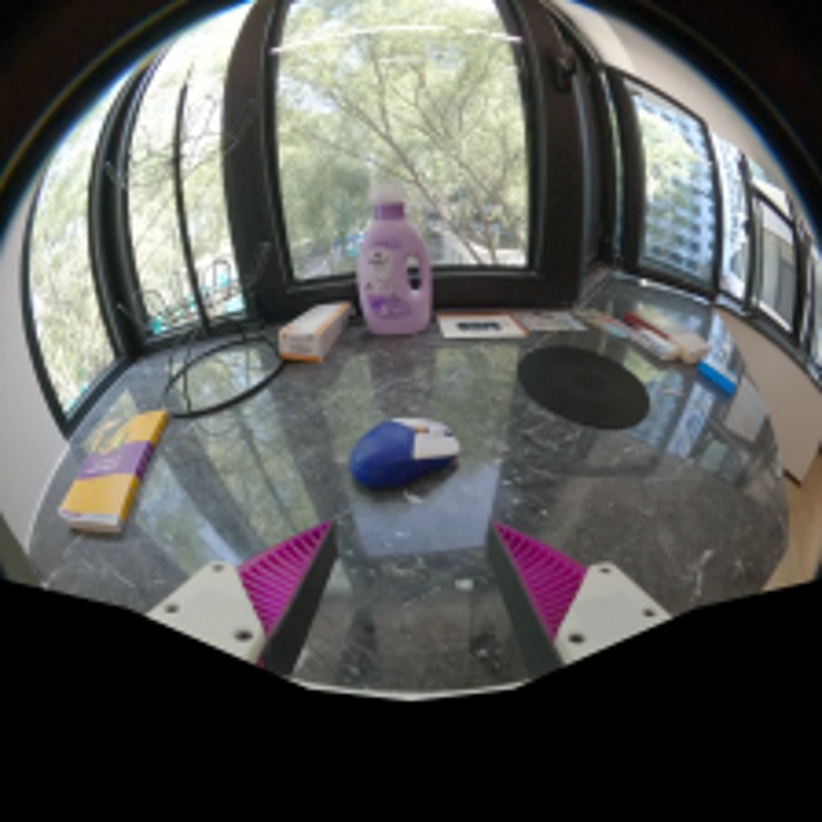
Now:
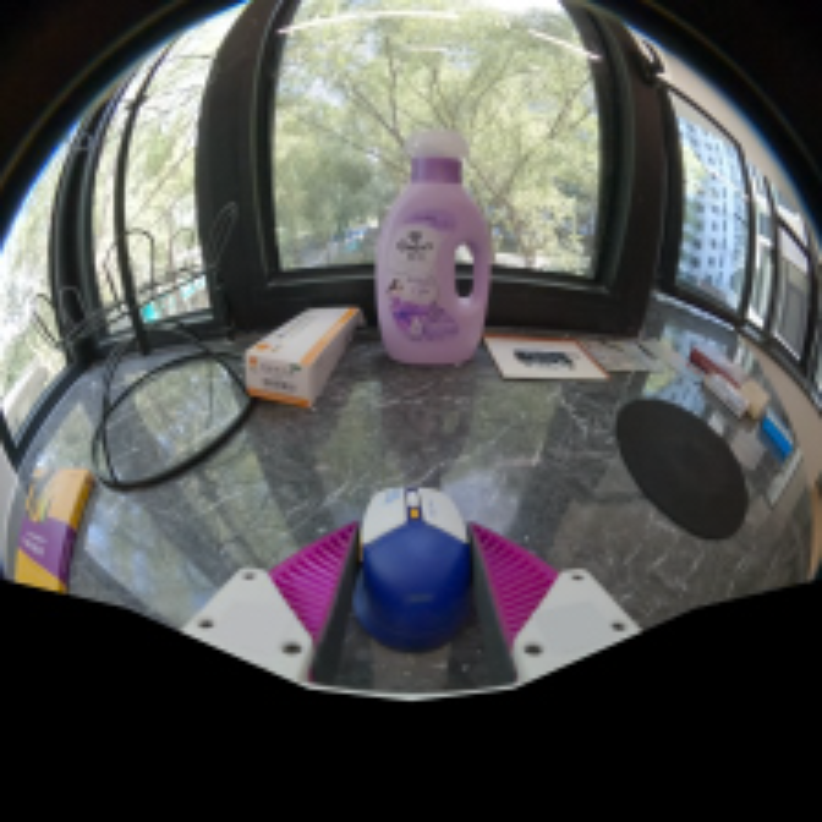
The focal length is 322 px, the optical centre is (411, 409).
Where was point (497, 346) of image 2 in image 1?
[445, 321]
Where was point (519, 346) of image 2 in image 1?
[462, 320]
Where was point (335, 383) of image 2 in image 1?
[337, 350]
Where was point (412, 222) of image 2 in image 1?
[375, 246]
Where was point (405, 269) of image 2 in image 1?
[374, 275]
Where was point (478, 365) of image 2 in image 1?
[430, 333]
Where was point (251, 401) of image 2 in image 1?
[282, 362]
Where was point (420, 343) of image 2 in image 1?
[387, 320]
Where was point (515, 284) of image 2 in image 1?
[455, 277]
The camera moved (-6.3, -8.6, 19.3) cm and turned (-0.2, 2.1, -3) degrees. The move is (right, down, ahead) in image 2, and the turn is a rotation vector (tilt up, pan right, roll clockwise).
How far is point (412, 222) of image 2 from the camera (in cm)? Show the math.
Same point in image 1: (375, 246)
Lens distortion: too large to triangulate
Estimated depth ≈ 28.0 cm
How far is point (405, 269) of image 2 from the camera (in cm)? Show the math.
Same point in image 1: (374, 275)
Lens distortion: too large to triangulate
Estimated depth ≈ 31.0 cm
